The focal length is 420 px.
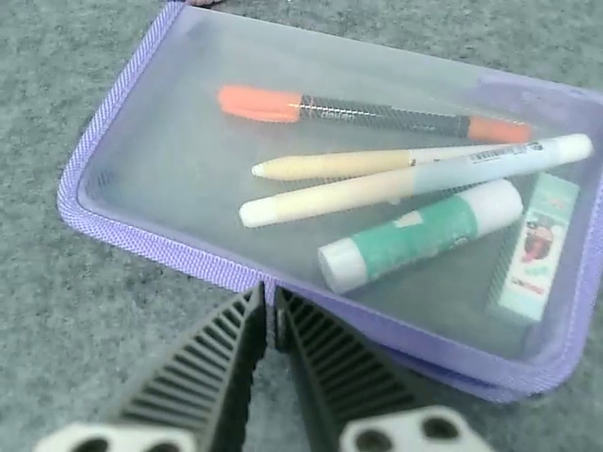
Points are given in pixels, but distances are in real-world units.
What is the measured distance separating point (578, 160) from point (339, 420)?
0.161 meters

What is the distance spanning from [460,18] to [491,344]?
17.2cm

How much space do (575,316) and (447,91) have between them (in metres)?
0.120

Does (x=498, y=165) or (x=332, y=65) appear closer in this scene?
(x=498, y=165)

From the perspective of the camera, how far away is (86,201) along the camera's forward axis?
194 mm

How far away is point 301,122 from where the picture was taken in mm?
210

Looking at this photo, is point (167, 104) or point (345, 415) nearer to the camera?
point (345, 415)

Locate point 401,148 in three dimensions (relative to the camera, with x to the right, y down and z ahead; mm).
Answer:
(48, -37, 203)

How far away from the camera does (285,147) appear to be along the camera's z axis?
0.205 m

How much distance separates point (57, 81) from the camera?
0.225 meters

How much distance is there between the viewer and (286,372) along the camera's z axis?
166mm

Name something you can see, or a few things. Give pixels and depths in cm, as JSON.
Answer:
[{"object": "eraser", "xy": [533, 246], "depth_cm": 16.5}, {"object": "yellow pen", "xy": [349, 166], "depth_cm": 19.0}, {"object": "green glue stick", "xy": [425, 230], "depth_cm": 16.4}, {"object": "orange-capped pen", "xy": [377, 112], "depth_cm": 21.1}]

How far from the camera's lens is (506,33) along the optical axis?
0.745 feet

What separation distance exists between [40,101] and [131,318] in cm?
12.9

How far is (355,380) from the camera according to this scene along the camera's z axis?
0.295ft

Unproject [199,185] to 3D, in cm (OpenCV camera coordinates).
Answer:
(-4.7, -1.9, 19.9)

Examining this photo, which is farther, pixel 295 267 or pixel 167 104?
pixel 167 104

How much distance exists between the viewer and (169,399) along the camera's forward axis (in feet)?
0.272
